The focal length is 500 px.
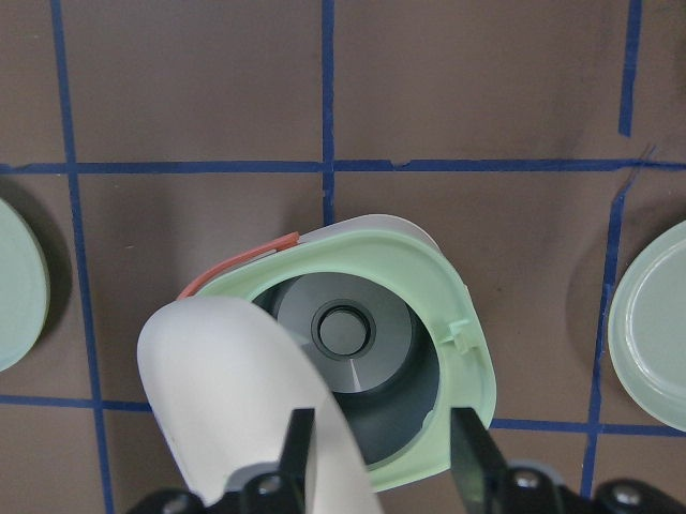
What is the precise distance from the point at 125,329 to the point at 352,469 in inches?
14.76

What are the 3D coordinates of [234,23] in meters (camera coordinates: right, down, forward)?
(-0.098, -0.196, 0.420)

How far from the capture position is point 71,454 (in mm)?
528

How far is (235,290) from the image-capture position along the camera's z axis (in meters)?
0.294

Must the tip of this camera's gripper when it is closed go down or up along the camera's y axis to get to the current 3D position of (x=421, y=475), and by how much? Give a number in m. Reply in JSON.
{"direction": "down", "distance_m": 0.078}

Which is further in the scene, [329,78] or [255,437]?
[329,78]

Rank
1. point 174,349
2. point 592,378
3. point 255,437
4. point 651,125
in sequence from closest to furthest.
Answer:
point 255,437
point 174,349
point 651,125
point 592,378

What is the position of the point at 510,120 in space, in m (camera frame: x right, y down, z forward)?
(0.134, -0.111, 0.412)

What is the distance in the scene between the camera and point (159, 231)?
0.465 m

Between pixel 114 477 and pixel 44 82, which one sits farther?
pixel 114 477

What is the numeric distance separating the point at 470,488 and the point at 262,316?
124 millimetres

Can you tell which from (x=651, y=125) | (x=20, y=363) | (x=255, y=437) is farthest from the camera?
(x=20, y=363)

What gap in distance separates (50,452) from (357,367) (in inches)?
14.61

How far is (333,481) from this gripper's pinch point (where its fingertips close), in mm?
37

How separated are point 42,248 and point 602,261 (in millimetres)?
521

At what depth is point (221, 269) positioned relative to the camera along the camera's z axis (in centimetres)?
34.5

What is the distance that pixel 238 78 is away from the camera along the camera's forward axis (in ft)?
1.408

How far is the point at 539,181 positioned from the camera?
0.419 m

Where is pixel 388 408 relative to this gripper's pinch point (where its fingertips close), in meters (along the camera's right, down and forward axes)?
(0.019, 0.059, 0.221)

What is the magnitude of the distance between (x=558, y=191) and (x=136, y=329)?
1.358ft

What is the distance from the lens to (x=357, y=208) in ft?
1.444

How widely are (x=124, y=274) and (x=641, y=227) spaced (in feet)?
1.540

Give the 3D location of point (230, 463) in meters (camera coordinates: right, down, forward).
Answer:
(-0.049, 0.087, 0.205)

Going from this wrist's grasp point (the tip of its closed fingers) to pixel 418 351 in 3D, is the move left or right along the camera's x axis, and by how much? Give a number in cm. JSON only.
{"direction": "right", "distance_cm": 4.4}

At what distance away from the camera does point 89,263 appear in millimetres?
480

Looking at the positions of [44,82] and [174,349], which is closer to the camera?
[174,349]

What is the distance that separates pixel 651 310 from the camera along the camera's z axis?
418 millimetres
